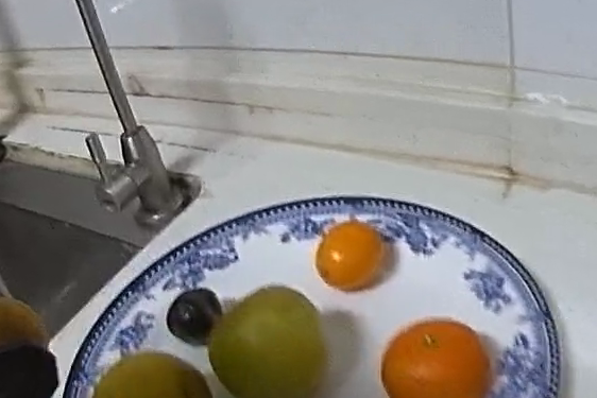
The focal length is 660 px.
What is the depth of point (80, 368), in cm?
27.9
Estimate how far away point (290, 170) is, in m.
0.411
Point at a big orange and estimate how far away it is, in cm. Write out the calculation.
Location: (433, 367)
Opposite edges: (386, 347), (493, 385)
Apparent span = sqrt((493 - 386)^2 + (385 - 347)^2) = 114 px
Actual span: about 4.3 cm
Distance = focal length * actual span / apparent span = 660 * 4.3 / 114 = 24.9 cm
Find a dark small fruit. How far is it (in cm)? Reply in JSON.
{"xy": [194, 314], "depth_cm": 28.9}
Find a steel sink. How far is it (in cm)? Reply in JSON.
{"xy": [6, 240], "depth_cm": 43.5}
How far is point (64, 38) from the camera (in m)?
0.509
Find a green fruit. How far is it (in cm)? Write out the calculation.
Location: (269, 348)
Opposite edges: (222, 314), (323, 381)
Apparent span = sqrt((323 - 222)^2 + (381 - 314)^2) = 121 px
Actual span: about 4.7 cm
Distance = focal length * actual span / apparent span = 660 * 4.7 / 121 = 25.6 cm
